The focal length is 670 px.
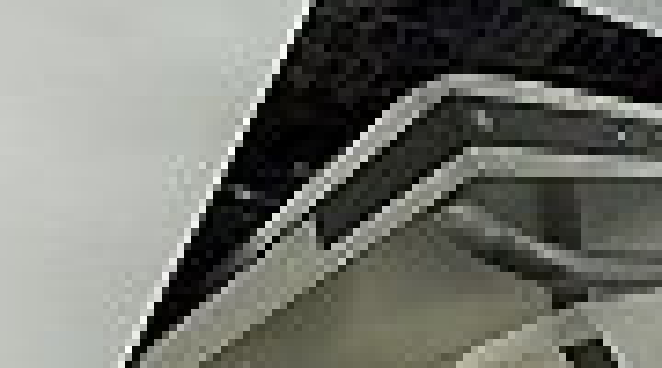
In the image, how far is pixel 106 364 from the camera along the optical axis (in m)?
0.705

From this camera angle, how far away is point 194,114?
459 millimetres

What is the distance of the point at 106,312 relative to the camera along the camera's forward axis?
628 millimetres

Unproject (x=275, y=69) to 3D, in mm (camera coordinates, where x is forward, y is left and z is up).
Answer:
(446, 34, 74)

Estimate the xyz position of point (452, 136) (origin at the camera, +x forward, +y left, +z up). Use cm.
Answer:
(35.9, -6.6, 2.6)

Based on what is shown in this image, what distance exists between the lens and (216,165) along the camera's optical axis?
508mm

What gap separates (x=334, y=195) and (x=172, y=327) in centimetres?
29.1

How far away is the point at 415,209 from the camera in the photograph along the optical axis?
15.15 inches

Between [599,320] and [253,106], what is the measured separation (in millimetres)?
1225

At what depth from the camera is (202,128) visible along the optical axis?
0.472 m

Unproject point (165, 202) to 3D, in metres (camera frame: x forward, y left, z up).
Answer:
(0.525, 0.122, -0.014)

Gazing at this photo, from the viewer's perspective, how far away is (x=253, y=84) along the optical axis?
1.481 feet

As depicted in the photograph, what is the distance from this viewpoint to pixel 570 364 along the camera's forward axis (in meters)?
1.532

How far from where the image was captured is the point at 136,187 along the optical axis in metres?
0.502
